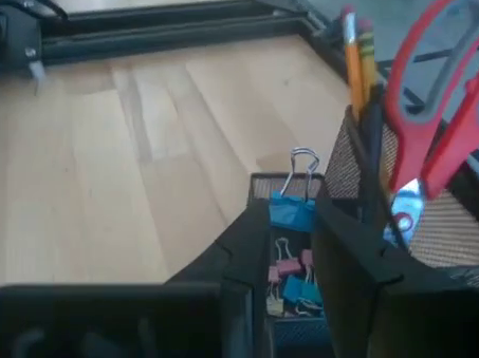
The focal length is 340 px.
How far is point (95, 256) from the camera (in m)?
0.229
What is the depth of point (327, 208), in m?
0.097
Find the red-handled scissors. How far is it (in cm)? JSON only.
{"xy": [423, 172], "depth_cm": 17.9}
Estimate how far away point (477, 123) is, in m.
0.169
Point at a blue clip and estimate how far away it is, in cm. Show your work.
Location: (294, 283)
Edges: (288, 301), (296, 277)
Apparent size = sqrt((296 - 288)^2 + (301 - 277)^2) = 25 px
Actual size ≈ 1.6 cm
Depth = focal length * actual size / apparent size = 340 * 1.6 / 25 = 21.8 cm
